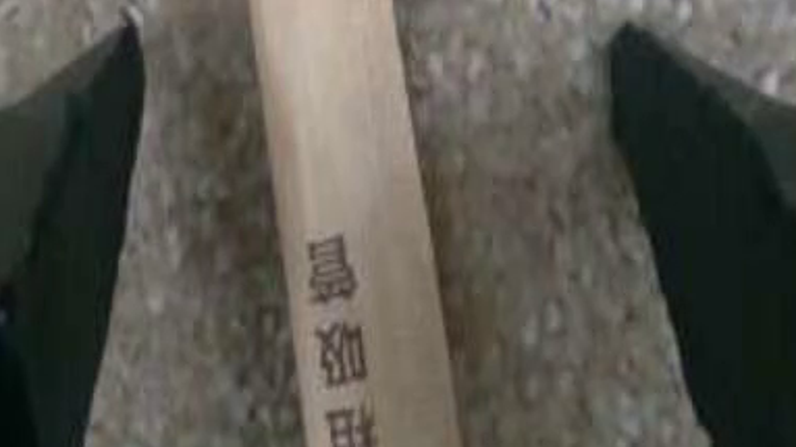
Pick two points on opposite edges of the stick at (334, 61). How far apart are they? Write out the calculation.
Real size ≈ 1.8 cm
Opposite edges: (258, 71), (402, 53)
Size in pixels = sqrt((402 - 258)^2 + (71 - 53)^2) = 145 px
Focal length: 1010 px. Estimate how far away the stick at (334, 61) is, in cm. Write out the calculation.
Distance = focal length * real size / size in pixels = 1010 * 1.8 / 145 = 12.5 cm
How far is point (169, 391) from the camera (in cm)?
13.8
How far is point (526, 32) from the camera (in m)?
0.131
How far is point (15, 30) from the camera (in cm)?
14.1
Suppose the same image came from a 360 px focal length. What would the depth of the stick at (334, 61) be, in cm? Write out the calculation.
Distance = focal length * real size / size in pixels = 360 * 1.8 / 145 = 4.5 cm
